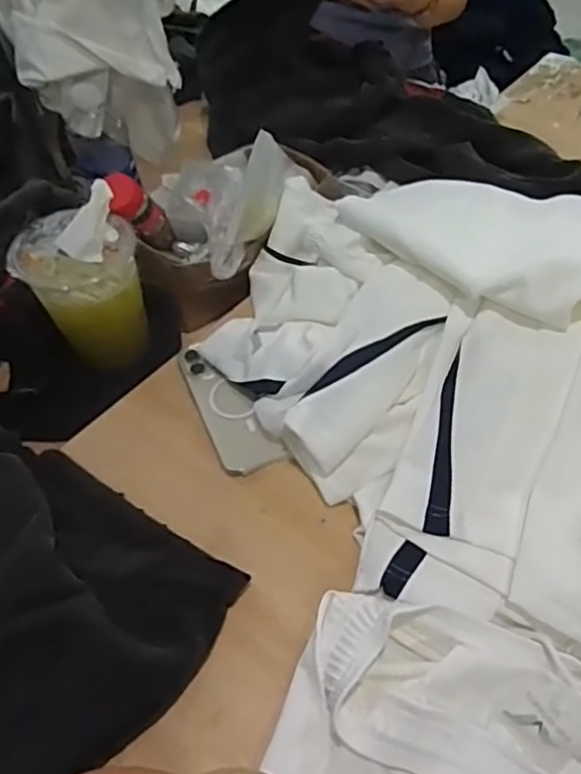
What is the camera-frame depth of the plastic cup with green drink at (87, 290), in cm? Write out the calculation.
Edges: (110, 217), (109, 370)
Actual size parallel to the image plane ≈ 16.4 cm
Apparent size = √((110 - 109)² + (370 - 217)²) = 153 px
Focal length ≈ 630 px
Depth = focal length × actual size / apparent size = 630 × 16.4 / 153 = 67.5 cm
